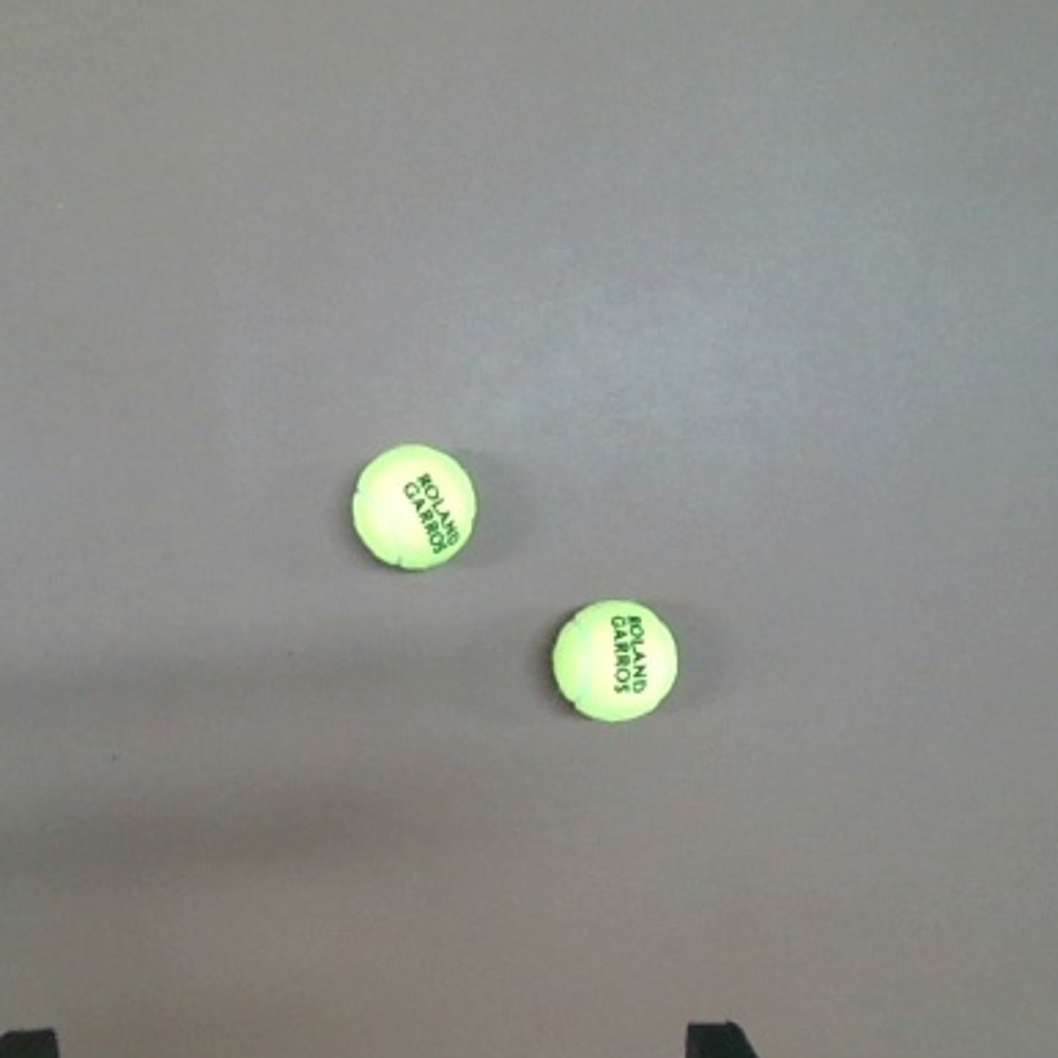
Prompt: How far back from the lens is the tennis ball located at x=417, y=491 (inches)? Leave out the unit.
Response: 22.4

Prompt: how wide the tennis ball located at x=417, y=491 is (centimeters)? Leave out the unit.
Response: 6.6

